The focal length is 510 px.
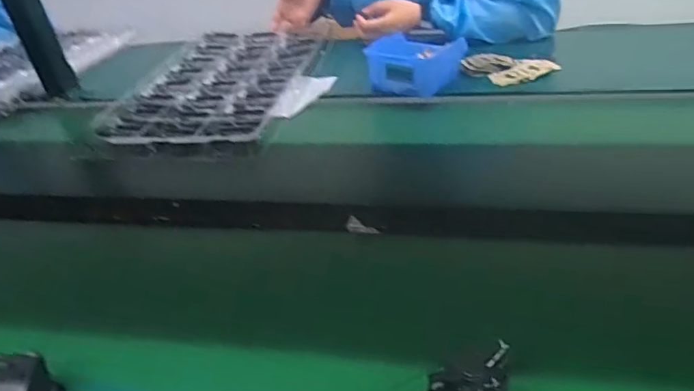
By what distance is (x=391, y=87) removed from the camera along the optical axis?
805mm

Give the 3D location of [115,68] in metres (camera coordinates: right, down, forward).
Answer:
(-0.490, -0.267, 1.104)

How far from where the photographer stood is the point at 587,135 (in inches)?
27.59

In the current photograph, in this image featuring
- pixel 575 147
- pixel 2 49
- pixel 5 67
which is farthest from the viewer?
pixel 2 49

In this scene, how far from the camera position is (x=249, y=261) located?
1.868 feet

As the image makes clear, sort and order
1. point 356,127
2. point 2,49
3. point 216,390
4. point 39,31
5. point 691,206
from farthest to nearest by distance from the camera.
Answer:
point 2,49 → point 39,31 → point 356,127 → point 691,206 → point 216,390

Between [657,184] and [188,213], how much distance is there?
58.3 cm

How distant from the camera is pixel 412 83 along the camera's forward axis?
786 mm

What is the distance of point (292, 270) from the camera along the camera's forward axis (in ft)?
1.939

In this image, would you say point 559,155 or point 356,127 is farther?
point 356,127

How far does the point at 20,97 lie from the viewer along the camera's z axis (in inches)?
36.68

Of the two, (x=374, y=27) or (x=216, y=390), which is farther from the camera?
(x=374, y=27)

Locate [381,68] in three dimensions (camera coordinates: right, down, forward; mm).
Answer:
(54, -197, 800)

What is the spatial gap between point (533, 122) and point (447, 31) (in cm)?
31.5

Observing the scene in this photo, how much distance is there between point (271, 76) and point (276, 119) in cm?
16.3

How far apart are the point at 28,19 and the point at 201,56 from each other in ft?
0.938

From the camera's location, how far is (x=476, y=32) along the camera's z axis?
960 mm

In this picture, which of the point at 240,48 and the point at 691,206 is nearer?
the point at 691,206

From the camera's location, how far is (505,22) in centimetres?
95.4

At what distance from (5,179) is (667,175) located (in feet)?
3.686

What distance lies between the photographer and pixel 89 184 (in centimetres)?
107.3

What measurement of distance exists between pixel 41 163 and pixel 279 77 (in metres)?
0.513

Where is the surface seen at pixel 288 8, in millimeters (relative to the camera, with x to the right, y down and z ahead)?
(-126, -404, 1124)
